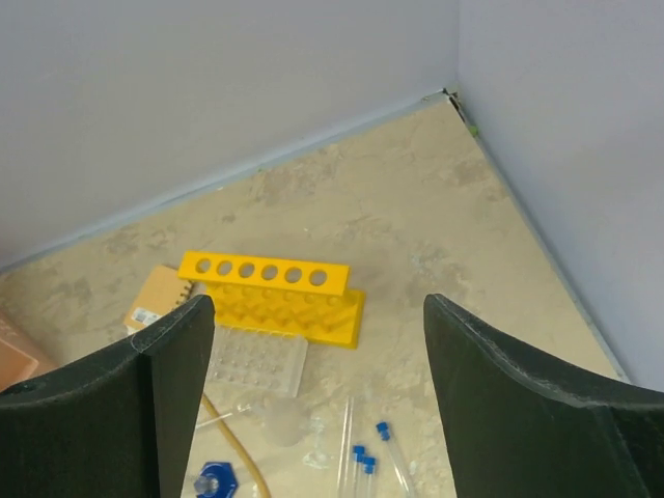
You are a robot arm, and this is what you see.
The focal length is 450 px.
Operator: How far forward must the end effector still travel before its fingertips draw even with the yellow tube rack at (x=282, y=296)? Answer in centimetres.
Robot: 24.6
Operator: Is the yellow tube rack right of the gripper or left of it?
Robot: left
